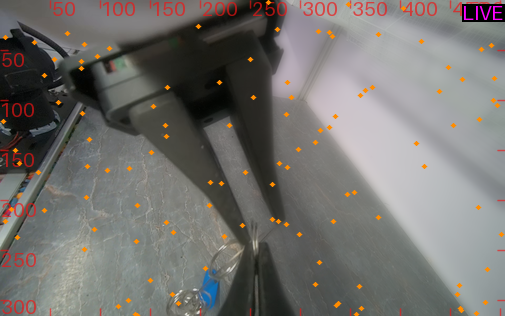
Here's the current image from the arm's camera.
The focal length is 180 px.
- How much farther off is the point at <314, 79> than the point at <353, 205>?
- 32.6 centimeters
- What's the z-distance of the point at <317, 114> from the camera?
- 75.0 centimeters
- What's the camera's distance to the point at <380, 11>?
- 51.1 centimeters
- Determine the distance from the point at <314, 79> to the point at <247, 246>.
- 80.2 centimeters
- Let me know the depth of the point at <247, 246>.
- 8.8 centimeters
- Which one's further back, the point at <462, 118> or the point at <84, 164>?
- the point at <462, 118>
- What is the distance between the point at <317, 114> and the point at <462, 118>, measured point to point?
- 41.9 centimeters
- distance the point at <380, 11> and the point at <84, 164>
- 79.6 centimeters
